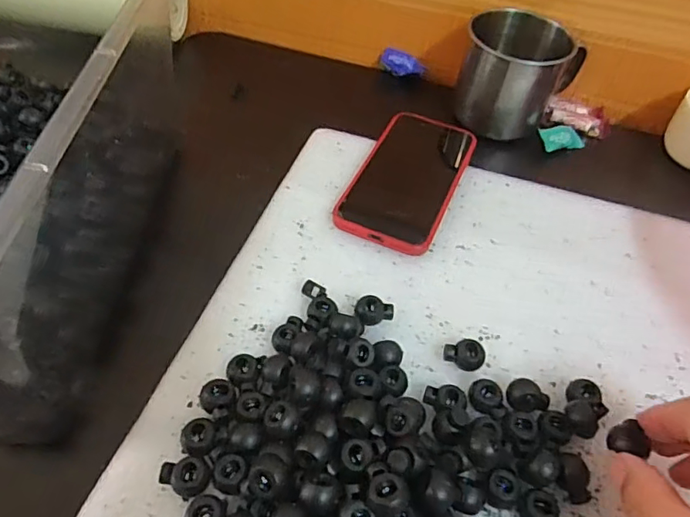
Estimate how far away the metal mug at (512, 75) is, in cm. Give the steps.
Edges: (459, 70), (580, 70)
Real span ≈ 10.1 cm
Span in the image = 580 - 459 = 121 px
Focal length ≈ 530 px
Distance from the camera = focal length · real span / span in the image = 530 · 10.1 / 121 = 44.2 cm
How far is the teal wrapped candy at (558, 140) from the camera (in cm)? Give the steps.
Edges: (542, 143), (583, 138)
Real span ≈ 3.5 cm
Span in the image = √((583 - 542)² + (143 - 138)²) = 41 px
Distance from the camera = focal length · real span / span in the image = 530 · 3.5 / 41 = 45.2 cm
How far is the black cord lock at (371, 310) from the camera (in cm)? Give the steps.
Edges: (354, 310), (393, 310)
Real span ≈ 2.3 cm
Span in the image = 393 - 354 = 39 px
Distance from the camera = focal length · real span / span in the image = 530 · 2.3 / 39 = 31.3 cm
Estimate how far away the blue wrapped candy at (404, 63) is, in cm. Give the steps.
Edges: (380, 54), (423, 74)
Real span ≈ 4.4 cm
Span in the image = √((423 - 380)² + (74 - 54)²) = 47 px
Distance from the camera = focal length · real span / span in the image = 530 · 4.4 / 47 = 49.6 cm
